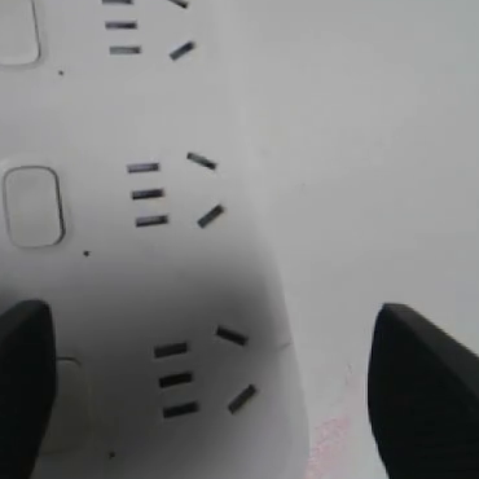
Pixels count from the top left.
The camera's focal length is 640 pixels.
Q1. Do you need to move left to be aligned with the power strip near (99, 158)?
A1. Yes

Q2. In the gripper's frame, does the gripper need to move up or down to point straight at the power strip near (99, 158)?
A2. Up

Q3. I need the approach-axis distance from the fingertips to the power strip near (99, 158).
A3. 0.038 metres

